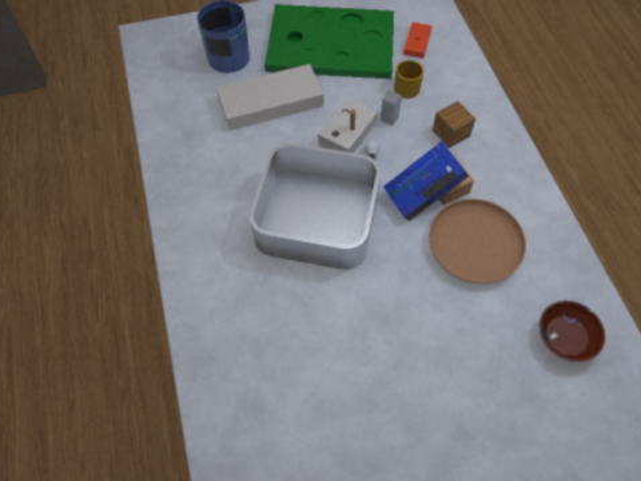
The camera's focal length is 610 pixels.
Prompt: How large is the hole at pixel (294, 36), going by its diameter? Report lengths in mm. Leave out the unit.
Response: 29

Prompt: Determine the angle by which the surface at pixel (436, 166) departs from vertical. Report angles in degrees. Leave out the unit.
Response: 61

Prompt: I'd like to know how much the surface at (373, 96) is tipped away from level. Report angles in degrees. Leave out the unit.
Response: 0

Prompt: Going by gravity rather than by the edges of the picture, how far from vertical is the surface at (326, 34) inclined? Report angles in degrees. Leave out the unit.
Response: 90

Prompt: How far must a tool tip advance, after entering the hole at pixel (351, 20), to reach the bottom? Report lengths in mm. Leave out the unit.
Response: 7

